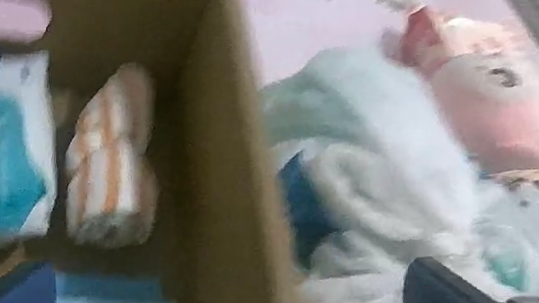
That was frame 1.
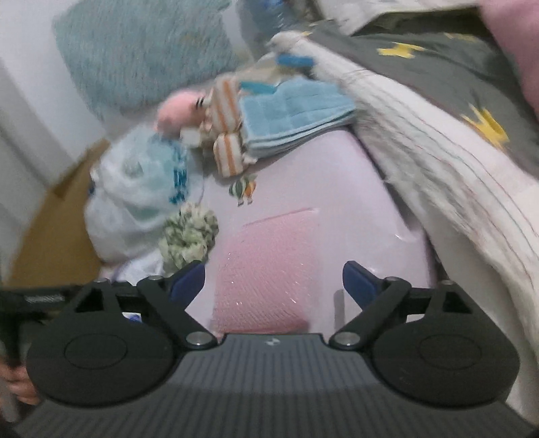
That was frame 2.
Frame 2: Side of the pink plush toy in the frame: left.
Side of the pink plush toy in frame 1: right.
